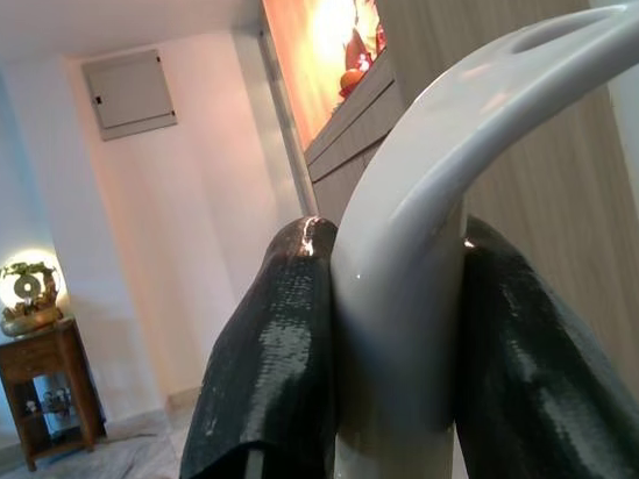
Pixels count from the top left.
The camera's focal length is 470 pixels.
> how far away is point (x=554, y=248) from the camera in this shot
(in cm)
96.5 centimetres
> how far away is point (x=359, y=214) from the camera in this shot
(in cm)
6.9 centimetres
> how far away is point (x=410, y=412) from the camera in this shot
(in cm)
7.2 centimetres
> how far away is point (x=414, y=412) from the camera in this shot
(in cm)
7.2 centimetres
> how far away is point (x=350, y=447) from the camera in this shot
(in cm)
7.6 centimetres
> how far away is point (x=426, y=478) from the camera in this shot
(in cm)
7.9 centimetres
